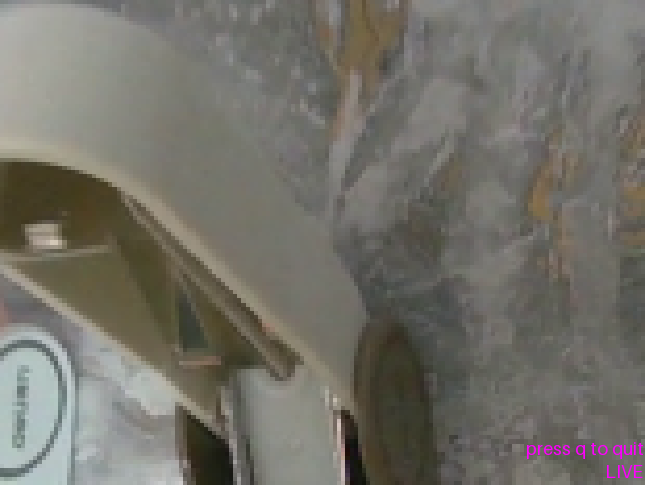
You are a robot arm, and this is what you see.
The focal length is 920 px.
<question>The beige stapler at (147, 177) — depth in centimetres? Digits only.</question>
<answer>7.4</answer>
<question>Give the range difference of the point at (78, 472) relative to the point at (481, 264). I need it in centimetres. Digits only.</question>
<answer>2.3</answer>
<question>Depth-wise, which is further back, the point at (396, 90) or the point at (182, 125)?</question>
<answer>point at (396, 90)</answer>
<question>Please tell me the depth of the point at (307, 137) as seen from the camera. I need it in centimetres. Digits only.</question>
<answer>14.2</answer>
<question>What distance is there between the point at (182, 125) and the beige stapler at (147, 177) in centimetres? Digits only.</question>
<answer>0.7</answer>
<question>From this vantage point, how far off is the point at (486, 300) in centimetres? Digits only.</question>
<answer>13.0</answer>
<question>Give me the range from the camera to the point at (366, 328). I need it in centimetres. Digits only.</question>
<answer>11.6</answer>
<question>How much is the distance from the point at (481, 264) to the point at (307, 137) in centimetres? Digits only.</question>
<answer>3.3</answer>
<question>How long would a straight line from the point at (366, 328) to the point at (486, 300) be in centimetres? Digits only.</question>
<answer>2.2</answer>
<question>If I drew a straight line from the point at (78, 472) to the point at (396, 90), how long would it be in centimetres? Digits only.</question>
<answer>8.1</answer>
